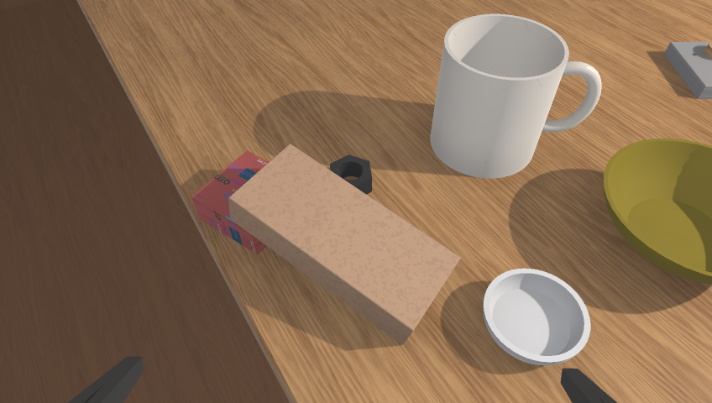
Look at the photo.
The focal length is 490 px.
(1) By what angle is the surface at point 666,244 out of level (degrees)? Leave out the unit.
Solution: 0
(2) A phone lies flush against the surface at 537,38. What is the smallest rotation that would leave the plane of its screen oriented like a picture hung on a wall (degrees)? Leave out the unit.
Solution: 0
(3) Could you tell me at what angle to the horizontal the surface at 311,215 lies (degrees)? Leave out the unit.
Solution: 12
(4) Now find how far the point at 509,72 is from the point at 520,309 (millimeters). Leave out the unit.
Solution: 211
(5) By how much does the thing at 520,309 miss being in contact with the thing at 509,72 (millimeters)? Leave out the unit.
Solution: 100
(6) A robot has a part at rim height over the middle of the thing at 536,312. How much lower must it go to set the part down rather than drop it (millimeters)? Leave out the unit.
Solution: 13
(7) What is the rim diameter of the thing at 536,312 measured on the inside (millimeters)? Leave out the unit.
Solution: 57
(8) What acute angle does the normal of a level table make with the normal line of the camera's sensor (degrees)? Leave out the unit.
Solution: 41
